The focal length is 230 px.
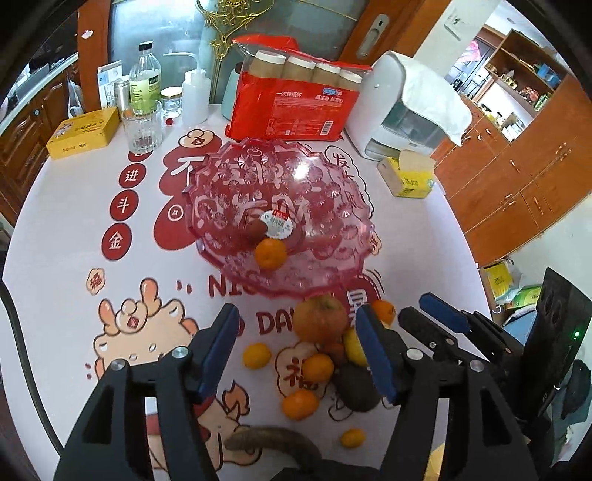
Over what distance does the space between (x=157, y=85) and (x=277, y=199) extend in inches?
15.02

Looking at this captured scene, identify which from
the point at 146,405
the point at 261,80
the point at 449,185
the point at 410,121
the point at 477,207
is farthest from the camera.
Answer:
the point at 449,185

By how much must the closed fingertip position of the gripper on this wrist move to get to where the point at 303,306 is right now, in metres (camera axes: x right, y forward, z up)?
(0.011, 0.144, -0.032)

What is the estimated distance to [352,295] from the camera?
0.35 metres

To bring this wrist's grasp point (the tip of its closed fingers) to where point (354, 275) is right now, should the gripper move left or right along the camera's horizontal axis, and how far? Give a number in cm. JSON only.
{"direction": "right", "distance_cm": 7.7}

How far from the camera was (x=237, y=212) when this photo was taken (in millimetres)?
350

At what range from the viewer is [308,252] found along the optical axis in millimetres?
354

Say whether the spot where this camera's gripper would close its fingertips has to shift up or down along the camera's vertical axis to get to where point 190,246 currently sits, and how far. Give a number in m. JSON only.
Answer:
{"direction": "up", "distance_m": 0.042}

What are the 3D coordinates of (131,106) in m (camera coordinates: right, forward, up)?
(-0.360, 0.327, 0.321)

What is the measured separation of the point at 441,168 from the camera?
5.637 ft

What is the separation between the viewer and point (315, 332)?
0.857 feet

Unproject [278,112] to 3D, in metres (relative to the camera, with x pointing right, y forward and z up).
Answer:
(-0.033, 0.388, 0.272)

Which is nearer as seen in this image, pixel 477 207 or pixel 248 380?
pixel 248 380

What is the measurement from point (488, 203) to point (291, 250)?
1881 mm

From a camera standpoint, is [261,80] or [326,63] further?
[326,63]

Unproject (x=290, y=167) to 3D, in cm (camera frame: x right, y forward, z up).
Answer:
(-0.7, 38.5, 14.8)

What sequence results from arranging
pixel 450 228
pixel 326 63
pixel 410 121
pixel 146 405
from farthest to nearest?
pixel 450 228
pixel 410 121
pixel 326 63
pixel 146 405

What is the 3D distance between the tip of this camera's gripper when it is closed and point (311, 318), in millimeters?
141

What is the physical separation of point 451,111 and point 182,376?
2.177 feet

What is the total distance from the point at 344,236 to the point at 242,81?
33.4 cm

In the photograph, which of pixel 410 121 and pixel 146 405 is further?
pixel 410 121

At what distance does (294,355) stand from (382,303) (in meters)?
0.15

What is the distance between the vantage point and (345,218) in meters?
0.36

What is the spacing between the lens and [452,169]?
1.61 metres

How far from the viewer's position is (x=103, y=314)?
21.6 centimetres

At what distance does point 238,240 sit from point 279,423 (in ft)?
0.86

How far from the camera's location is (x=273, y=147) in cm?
36.3
